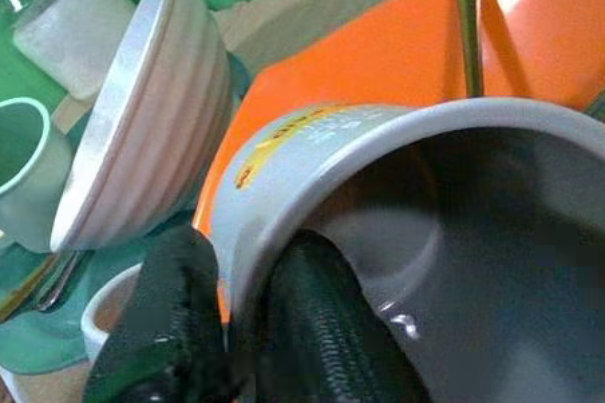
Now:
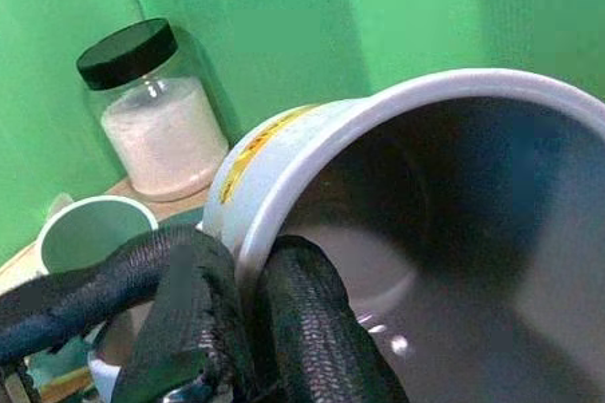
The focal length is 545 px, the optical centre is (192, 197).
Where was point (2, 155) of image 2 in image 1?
out of view
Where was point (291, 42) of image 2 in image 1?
out of view
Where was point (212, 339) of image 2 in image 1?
on the gripper
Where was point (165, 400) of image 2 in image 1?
on the gripper
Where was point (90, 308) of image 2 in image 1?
moved
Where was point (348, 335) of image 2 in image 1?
on the gripper
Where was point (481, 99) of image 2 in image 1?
on the gripper
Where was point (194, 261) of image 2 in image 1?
on the gripper
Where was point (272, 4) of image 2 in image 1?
out of view
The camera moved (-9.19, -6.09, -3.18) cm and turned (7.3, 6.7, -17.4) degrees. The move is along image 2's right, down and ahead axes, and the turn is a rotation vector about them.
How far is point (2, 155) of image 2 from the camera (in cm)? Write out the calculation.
Same point in image 1: out of view, so can't triangulate
Depth by eye ≈ 53.2 cm
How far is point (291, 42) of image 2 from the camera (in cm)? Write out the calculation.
Same point in image 1: out of view, so can't triangulate
Depth by eye ≈ 39.6 cm
